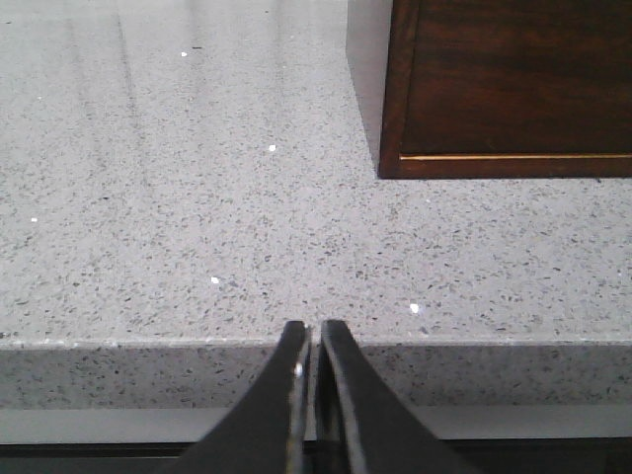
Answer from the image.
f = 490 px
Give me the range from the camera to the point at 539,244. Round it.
Approx. 23cm

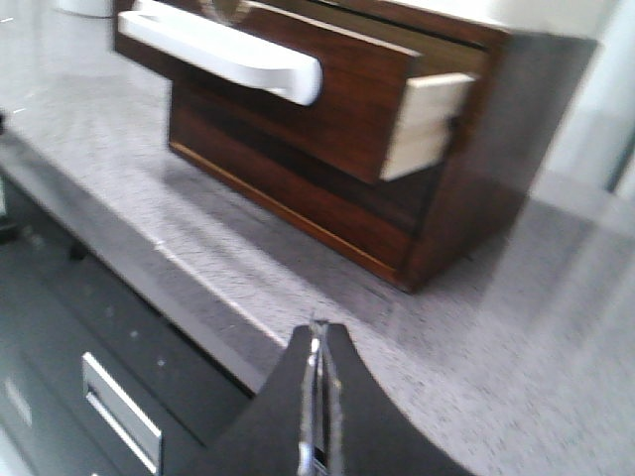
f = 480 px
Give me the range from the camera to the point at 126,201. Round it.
Approx. 45cm

